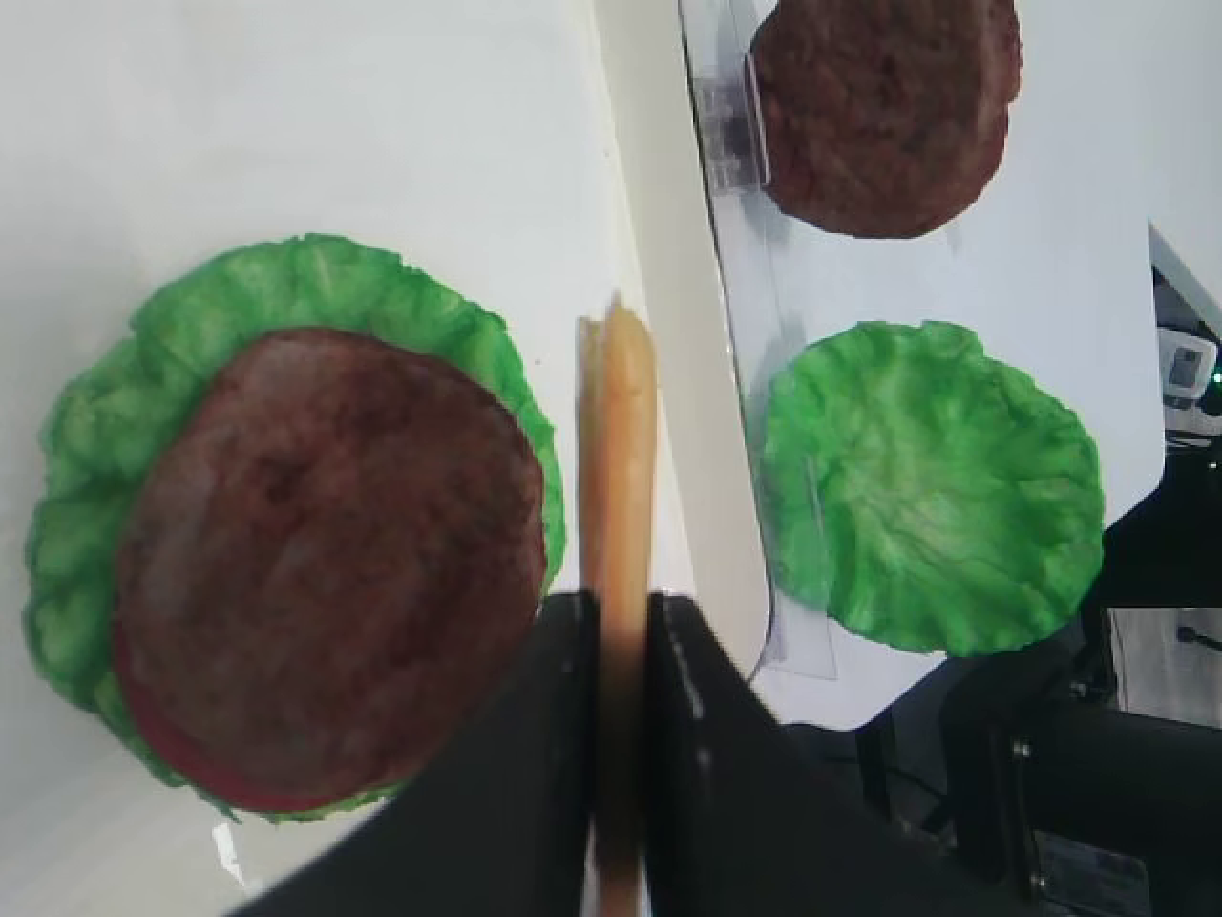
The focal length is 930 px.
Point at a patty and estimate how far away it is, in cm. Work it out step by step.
Position in the image: (329, 564)
Edge pixels: (202, 754), (463, 375)
Size in pixels = √((463 − 202)² + (754 − 375)²) = 460 px
Actual size ≈ 8.6 cm
Distance = focal length × actual size ÷ size in pixels = 930 × 8.6 ÷ 460 = 17.4 cm
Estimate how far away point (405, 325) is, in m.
0.210
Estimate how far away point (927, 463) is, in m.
0.309
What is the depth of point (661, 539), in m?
0.299
